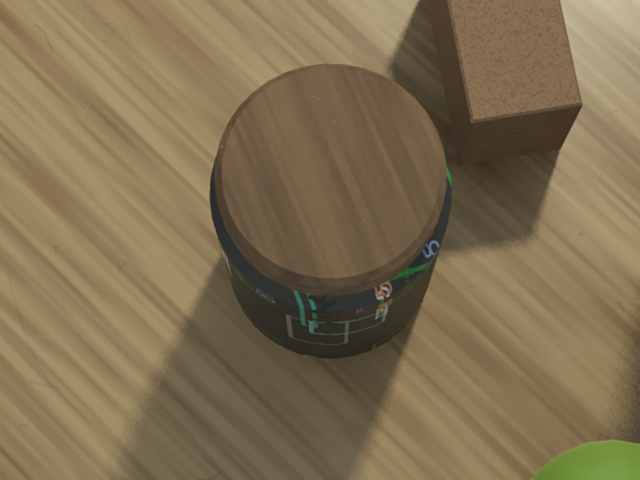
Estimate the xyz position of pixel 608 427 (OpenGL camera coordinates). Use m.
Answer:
(0.091, -0.059, -0.490)

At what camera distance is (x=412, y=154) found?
1.311 feet

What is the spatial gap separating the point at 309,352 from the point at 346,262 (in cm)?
9.4

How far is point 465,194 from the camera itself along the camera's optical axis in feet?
1.665

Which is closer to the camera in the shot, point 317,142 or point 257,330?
point 317,142

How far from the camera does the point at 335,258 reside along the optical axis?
39.3 cm

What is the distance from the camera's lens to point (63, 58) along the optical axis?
51.9 centimetres

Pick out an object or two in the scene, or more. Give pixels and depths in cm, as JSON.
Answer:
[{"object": "jar", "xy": [330, 208], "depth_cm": 39.6}]

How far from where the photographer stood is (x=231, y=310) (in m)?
0.499

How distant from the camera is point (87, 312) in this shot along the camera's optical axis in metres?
0.499

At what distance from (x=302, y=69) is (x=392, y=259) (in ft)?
0.185

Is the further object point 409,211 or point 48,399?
point 48,399

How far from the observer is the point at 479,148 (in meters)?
0.493

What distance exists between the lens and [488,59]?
1.537 ft

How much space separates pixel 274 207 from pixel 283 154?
0.014 meters

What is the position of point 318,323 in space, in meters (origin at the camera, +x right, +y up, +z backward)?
(0.000, -0.023, -0.430)

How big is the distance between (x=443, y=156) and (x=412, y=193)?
0.044 ft

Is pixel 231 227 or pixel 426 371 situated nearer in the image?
pixel 231 227
